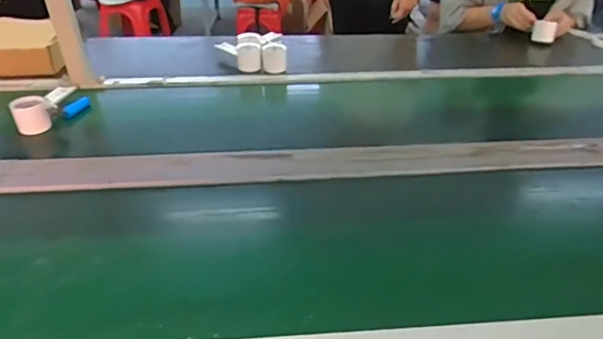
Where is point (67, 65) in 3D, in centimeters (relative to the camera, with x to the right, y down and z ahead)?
(-54.1, -24.1, 108.5)

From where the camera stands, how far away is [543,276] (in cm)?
109.4

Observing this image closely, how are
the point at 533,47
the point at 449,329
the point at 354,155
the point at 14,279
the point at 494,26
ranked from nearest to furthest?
the point at 449,329 → the point at 14,279 → the point at 354,155 → the point at 533,47 → the point at 494,26

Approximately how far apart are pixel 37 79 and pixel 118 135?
0.241 m

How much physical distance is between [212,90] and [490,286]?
33.35 inches

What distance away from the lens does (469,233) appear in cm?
105.0

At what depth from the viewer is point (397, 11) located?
2.049 m

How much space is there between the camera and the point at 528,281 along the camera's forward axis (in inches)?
44.07

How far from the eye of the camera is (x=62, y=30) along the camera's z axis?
103.9 cm

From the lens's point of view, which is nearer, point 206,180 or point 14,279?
point 14,279

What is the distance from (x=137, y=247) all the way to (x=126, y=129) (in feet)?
1.935

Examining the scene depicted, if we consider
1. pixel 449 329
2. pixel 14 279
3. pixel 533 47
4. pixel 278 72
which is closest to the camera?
pixel 449 329

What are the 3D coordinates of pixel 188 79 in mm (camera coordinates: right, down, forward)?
(-279, -221, 1155)

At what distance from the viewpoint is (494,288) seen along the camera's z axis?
3.846 ft

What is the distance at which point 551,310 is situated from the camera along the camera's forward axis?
118.0 cm

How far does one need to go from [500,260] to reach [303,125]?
0.661m

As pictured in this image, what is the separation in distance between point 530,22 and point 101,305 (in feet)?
4.963

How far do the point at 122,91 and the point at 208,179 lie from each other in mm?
441

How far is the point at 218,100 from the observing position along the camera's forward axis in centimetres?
117.0

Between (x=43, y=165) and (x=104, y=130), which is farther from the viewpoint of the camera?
(x=104, y=130)

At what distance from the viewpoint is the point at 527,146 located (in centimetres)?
81.7

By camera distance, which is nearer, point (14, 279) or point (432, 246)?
point (14, 279)

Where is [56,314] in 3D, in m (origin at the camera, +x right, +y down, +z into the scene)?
(-0.286, 0.169, 0.546)
